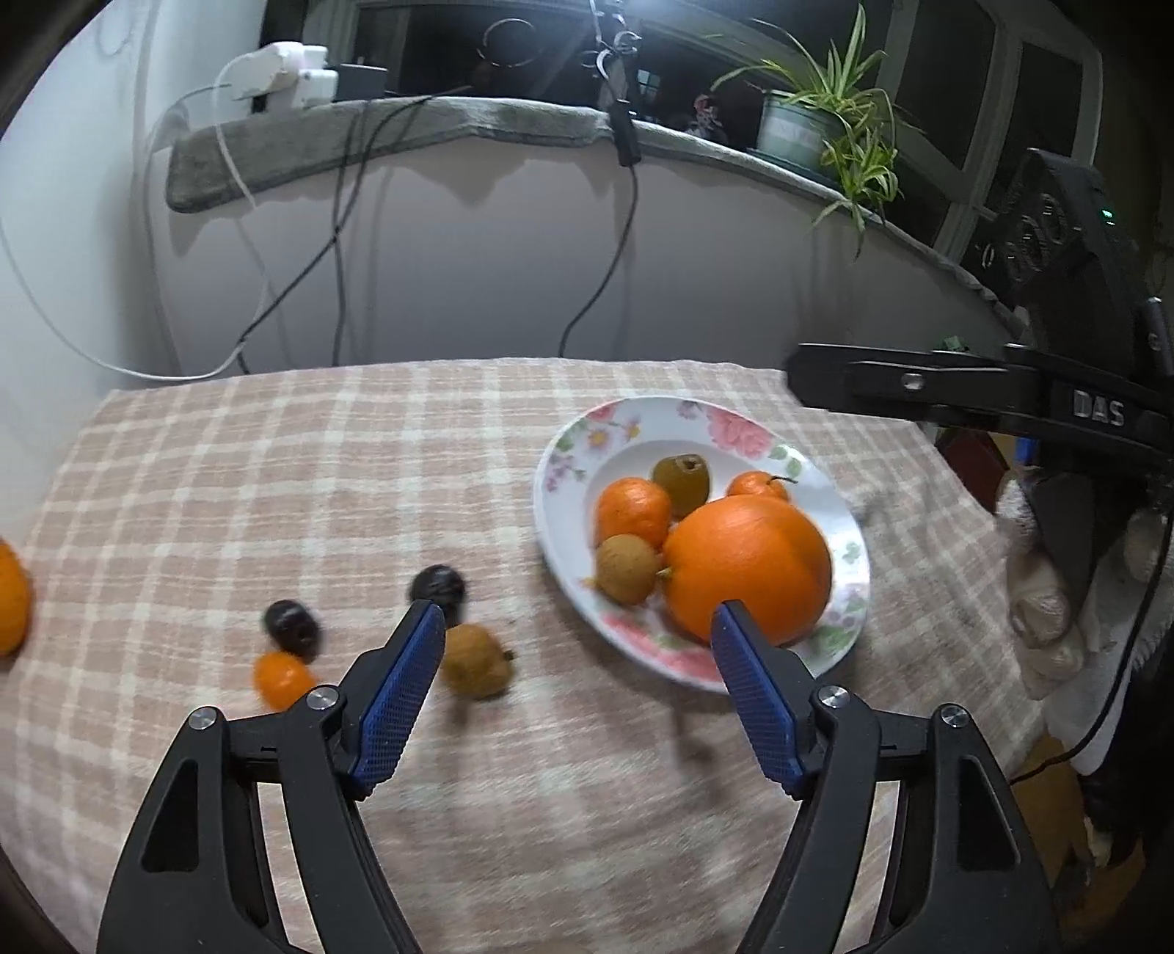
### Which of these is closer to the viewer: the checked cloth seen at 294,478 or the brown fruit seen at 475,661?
the brown fruit

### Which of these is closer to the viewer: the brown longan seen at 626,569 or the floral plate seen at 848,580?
the brown longan

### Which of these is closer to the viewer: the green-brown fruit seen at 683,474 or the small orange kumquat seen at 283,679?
the small orange kumquat

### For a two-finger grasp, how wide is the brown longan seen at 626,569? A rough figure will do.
1 inch

